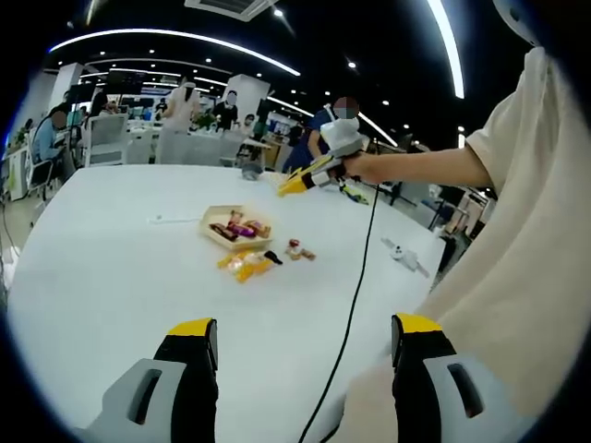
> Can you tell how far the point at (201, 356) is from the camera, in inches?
2.5
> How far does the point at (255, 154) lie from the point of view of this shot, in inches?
150.3
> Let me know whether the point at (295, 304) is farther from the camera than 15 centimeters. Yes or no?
yes
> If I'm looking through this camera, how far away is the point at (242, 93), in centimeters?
443.9
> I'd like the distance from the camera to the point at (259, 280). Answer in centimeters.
39.2
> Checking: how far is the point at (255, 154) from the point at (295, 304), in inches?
155.5
